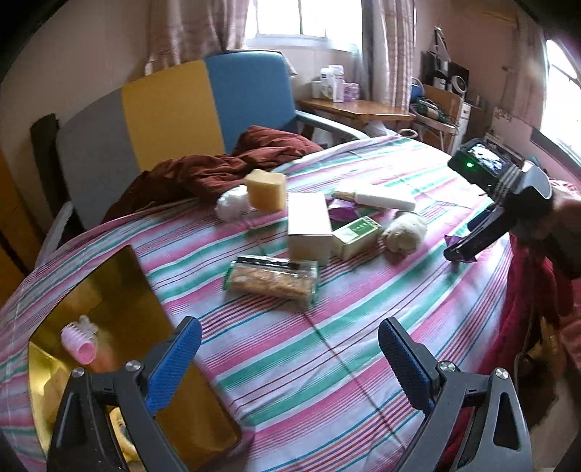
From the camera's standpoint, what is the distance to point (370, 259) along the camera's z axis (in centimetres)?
28.4

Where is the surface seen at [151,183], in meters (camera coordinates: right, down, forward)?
(-0.277, -0.143, 0.373)

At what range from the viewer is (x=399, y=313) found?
224mm

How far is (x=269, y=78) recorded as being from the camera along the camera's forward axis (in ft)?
2.562

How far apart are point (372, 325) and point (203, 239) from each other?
10.32 inches

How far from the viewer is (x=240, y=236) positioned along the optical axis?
32.4cm

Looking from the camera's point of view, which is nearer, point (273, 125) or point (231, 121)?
point (231, 121)

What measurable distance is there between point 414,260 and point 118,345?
0.415m

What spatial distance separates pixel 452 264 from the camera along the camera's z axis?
26.8cm

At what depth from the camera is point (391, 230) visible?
27.7cm

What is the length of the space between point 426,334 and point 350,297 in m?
0.101

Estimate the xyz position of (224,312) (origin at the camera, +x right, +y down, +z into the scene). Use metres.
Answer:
(-0.072, 0.066, 0.237)

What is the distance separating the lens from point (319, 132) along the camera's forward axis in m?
1.376

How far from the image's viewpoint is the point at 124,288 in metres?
0.264

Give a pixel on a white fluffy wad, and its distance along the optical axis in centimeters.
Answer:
[232, 203], 33.3 centimeters

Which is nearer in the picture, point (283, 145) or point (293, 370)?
point (293, 370)

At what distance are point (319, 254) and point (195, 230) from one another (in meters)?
0.205

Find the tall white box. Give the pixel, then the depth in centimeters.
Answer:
[309, 225], 25.9 centimeters

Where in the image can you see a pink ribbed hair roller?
(82, 343)

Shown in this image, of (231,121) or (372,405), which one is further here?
(231,121)
